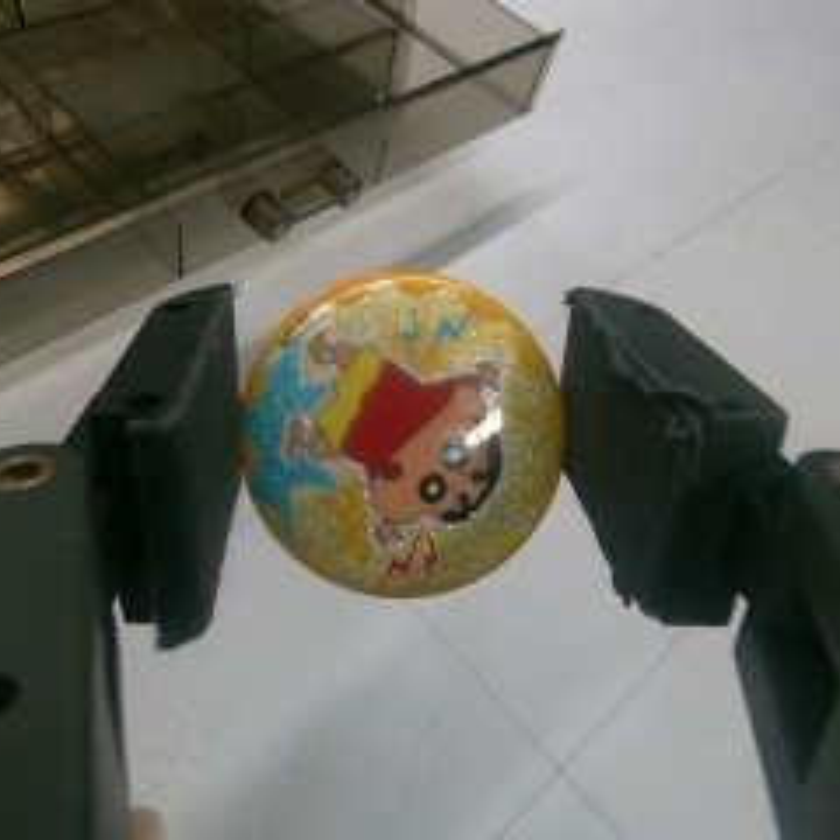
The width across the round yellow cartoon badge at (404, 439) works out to 4 centimeters.
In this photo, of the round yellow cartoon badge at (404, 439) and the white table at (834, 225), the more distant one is the white table.
